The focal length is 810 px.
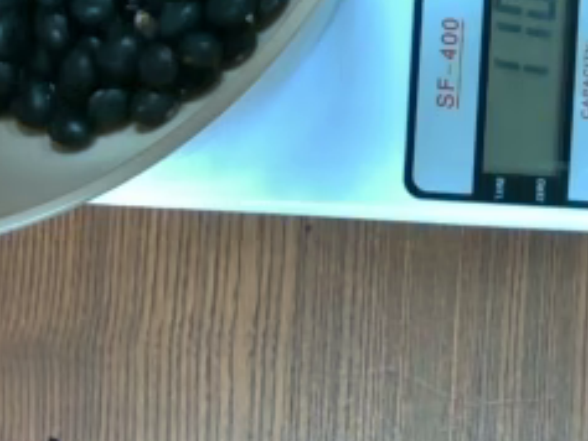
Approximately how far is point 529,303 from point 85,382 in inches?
4.87

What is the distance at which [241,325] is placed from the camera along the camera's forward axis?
0.228 metres

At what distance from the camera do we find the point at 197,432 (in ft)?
0.760

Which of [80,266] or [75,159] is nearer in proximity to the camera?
[75,159]

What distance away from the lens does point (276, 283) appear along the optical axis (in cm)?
22.6

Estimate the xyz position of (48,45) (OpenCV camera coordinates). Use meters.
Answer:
(-0.050, -0.037, 0.182)

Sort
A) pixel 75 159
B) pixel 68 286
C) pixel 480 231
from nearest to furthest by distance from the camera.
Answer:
pixel 75 159 → pixel 480 231 → pixel 68 286

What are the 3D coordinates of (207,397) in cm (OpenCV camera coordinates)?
(-2.2, 4.9, 23.1)

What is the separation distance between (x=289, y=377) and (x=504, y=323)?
0.200 ft

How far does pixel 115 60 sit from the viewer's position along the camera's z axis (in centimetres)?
17.9

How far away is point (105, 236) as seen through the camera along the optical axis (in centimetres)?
23.3

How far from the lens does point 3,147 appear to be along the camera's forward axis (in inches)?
7.33

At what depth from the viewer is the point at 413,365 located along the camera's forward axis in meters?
0.220

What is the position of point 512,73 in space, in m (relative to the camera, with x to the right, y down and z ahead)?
(0.054, -0.037, 0.195)

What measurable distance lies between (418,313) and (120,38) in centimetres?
10.3

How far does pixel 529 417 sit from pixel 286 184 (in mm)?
93

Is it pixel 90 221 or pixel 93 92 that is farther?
pixel 90 221

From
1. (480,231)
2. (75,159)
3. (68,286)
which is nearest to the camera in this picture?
(75,159)

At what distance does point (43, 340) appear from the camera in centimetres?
23.8

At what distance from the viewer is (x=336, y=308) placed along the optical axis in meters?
0.223

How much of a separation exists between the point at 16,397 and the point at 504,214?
0.143 meters

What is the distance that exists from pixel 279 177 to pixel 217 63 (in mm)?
36

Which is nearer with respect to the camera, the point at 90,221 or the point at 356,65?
the point at 356,65
